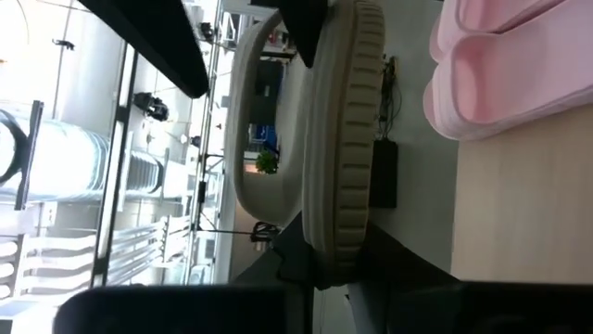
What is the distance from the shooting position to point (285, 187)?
12.6 centimetres

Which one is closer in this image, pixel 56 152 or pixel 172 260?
pixel 56 152

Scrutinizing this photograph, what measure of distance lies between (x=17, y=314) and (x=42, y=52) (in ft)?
6.552

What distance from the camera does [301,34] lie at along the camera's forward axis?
0.278 ft

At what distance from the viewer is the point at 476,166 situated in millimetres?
353

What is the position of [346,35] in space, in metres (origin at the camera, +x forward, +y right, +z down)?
(0.079, 0.012, -0.035)

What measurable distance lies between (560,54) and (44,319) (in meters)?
2.958

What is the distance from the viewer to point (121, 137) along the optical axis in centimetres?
247.3

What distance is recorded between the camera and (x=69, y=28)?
8.735 ft

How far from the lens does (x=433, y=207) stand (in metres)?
2.095

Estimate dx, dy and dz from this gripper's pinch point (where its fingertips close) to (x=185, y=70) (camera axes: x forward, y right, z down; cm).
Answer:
(0.9, -5.5, -5.8)

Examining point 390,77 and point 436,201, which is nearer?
point 436,201

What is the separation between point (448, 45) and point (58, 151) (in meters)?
2.650

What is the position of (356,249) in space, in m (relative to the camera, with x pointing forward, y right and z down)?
(0.079, 0.015, 0.021)

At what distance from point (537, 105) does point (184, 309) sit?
30.5 centimetres

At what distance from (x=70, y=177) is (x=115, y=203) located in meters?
0.369

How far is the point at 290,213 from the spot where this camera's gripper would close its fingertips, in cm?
2.1

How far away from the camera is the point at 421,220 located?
2231 millimetres

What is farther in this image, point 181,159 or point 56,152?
point 181,159

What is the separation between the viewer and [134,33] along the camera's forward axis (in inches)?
4.17

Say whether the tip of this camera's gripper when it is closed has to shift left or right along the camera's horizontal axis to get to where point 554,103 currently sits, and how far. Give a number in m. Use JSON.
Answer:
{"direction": "right", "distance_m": 0.190}

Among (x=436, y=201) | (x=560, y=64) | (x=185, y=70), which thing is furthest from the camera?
(x=436, y=201)

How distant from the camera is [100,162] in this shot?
257.4cm

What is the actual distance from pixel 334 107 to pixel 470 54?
304mm

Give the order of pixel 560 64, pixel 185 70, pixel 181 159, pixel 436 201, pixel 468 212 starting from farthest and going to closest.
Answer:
pixel 181 159, pixel 436 201, pixel 468 212, pixel 560 64, pixel 185 70

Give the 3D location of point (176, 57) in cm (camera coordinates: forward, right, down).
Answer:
(11.6, -4.8, -4.4)

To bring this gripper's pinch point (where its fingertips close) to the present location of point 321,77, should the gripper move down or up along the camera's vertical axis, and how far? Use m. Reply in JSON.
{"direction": "up", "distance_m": 0.043}
